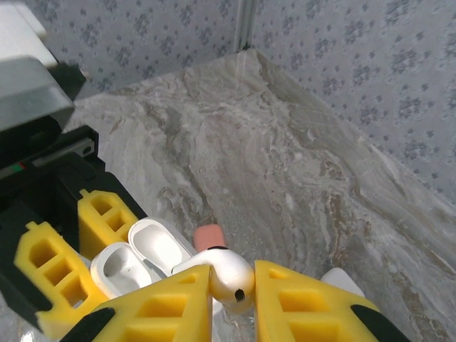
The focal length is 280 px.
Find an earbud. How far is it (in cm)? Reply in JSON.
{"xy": [231, 285], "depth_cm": 8.2}
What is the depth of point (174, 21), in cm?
67.3
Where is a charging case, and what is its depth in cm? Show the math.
Position in the image: (124, 267)
Endpoints: (102, 291), (176, 229)
Size in the image = √((176 - 102)² + (291 - 229)²) = 97 px
True size ≈ 4.3 cm
Distance = focal length · true size / size in the image = 280 · 4.3 / 97 = 12.4 cm
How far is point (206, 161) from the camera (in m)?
0.528
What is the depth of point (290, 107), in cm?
64.6
